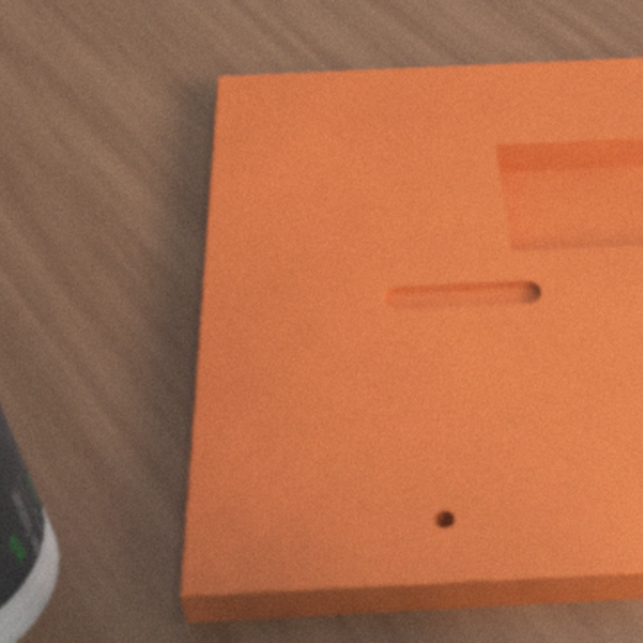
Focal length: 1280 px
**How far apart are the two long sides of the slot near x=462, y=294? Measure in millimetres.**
9

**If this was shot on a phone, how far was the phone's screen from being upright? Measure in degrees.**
49

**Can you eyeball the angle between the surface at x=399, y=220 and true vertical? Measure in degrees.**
90

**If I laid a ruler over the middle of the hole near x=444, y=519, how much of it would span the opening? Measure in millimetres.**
5

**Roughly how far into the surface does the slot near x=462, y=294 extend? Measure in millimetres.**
3

